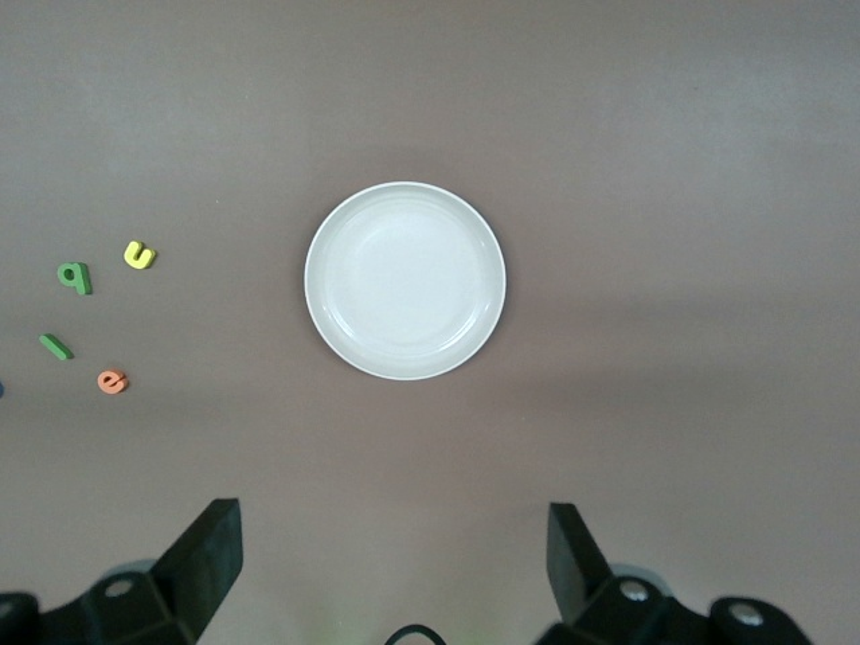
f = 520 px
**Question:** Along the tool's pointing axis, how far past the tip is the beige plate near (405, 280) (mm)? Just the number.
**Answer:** 377

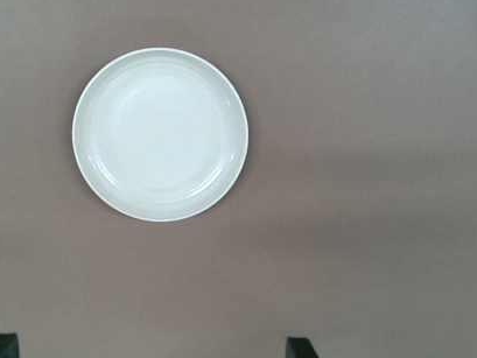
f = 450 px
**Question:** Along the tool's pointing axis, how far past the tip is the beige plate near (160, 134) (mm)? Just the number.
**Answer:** 375

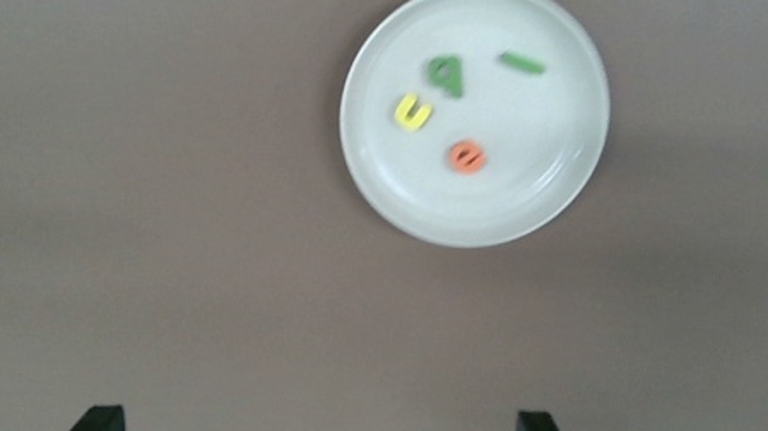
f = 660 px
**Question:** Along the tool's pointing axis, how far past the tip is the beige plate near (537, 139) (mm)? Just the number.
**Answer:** 356

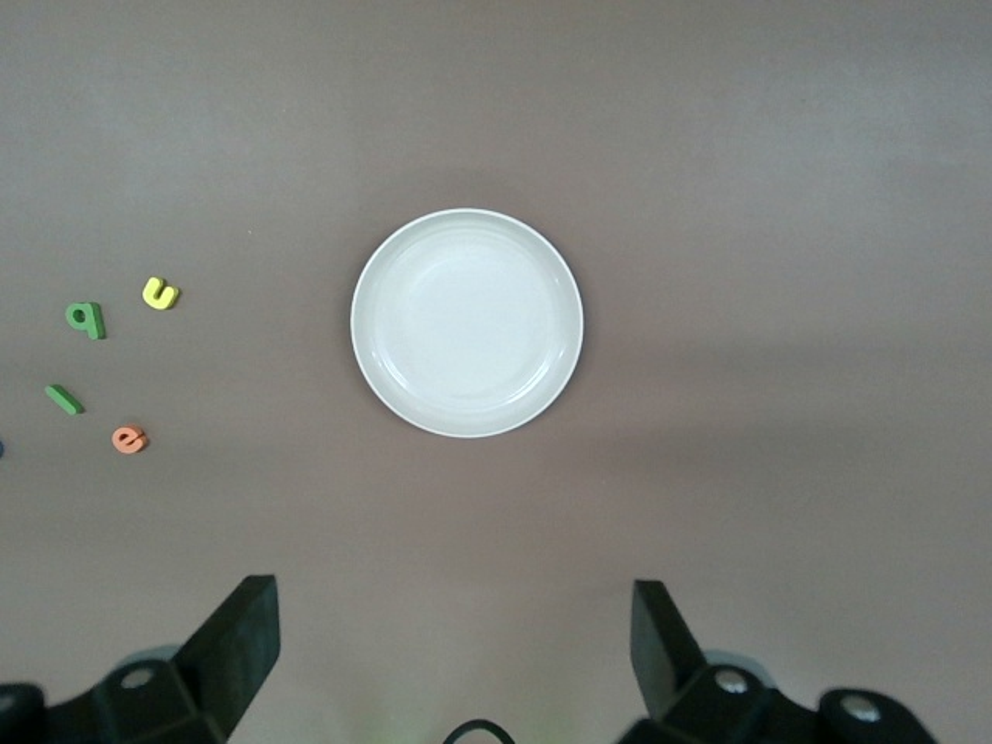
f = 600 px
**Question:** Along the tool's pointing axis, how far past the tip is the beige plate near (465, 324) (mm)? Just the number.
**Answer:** 378

